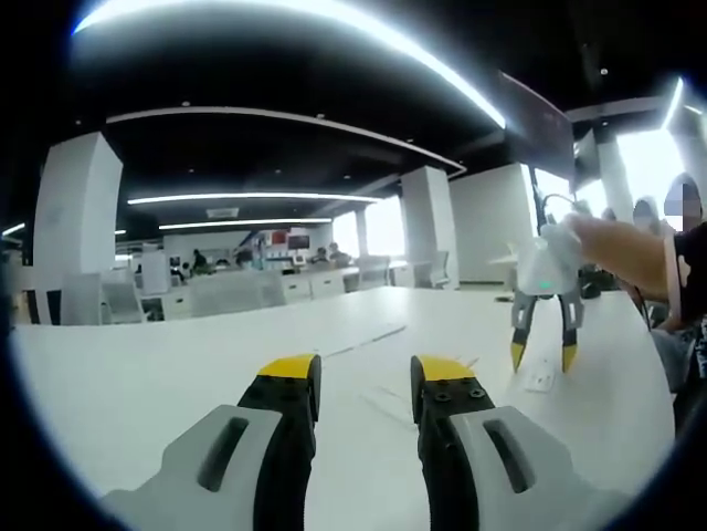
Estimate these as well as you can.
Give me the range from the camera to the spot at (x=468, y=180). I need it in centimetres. 454.4
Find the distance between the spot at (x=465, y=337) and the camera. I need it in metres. 0.435
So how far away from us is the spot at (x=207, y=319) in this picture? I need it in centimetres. 81.1
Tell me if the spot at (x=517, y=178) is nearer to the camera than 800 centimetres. yep
